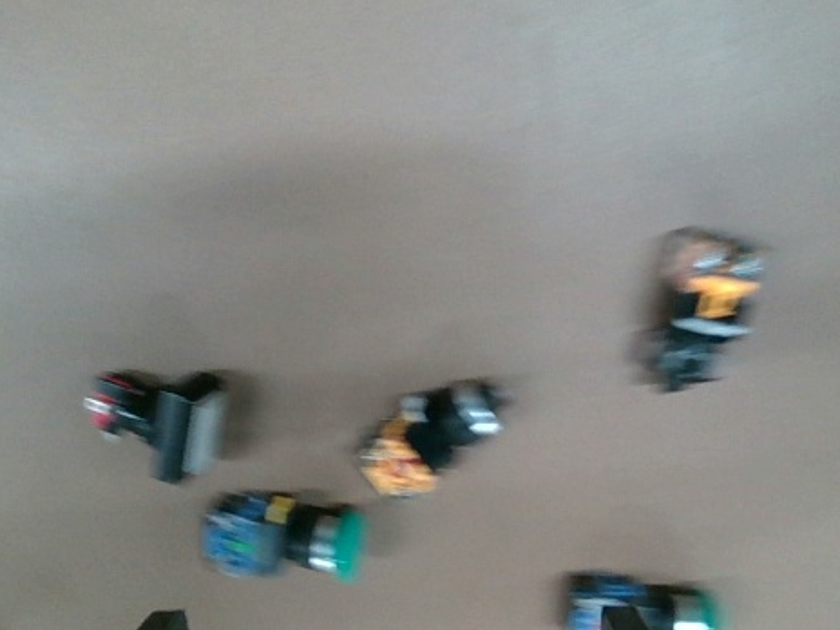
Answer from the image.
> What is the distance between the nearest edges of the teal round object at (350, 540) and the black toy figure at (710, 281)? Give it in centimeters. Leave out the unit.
16.8
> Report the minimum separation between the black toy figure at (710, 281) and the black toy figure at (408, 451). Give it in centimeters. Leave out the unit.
7.3
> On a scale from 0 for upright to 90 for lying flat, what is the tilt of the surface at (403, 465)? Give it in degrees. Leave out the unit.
81
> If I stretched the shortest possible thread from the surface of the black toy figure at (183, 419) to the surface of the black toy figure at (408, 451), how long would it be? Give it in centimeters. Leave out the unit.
7.1
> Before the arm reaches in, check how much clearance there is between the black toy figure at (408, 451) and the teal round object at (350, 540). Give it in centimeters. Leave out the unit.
2.6
